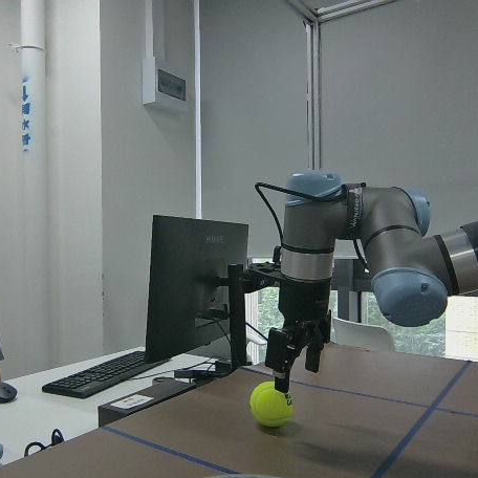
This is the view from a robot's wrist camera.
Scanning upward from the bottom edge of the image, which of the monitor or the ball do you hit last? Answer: the monitor
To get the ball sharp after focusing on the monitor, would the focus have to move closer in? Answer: yes
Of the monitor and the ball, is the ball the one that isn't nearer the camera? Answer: no
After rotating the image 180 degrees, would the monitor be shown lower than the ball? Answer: yes
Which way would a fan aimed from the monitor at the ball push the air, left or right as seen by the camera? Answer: right
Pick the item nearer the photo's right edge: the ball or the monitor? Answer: the ball
